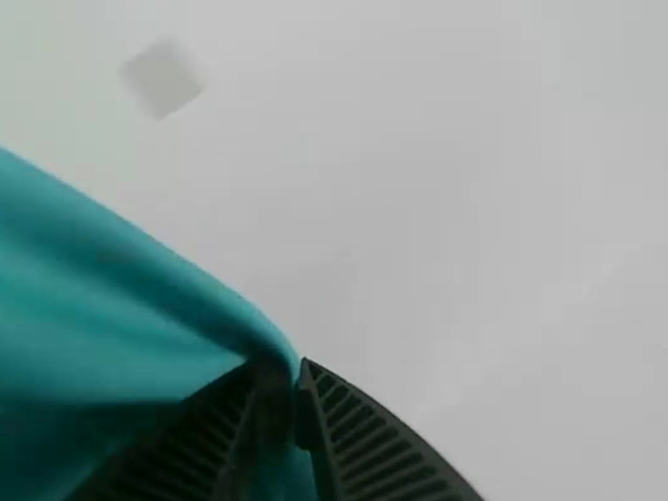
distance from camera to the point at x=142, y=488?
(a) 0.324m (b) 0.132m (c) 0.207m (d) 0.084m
d
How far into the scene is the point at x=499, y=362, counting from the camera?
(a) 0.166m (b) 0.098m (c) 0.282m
c
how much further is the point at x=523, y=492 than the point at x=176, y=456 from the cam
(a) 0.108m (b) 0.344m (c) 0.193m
c
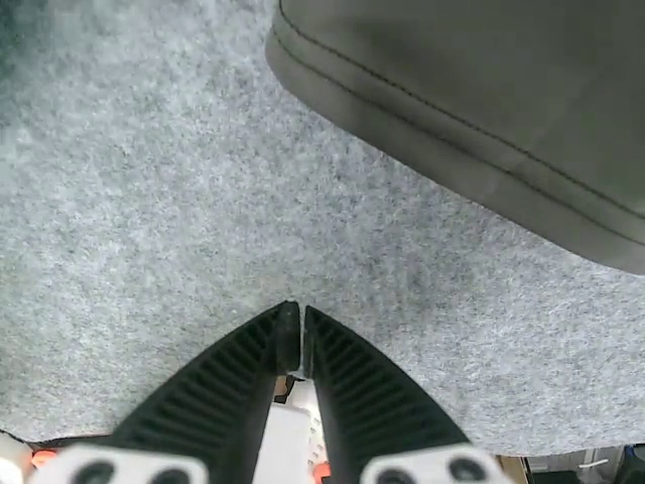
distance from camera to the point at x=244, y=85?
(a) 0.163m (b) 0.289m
a
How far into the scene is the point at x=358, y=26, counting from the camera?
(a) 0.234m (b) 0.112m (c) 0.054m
b
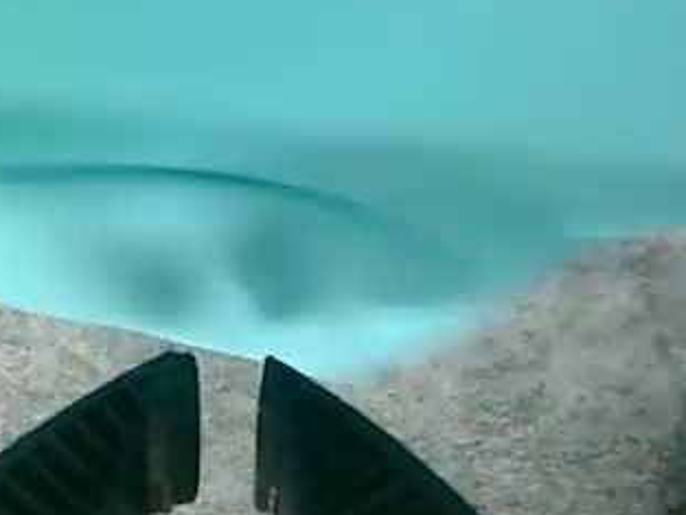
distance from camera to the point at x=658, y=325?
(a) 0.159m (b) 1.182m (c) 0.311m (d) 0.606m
a
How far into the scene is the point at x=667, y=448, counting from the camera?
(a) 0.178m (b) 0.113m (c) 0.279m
a
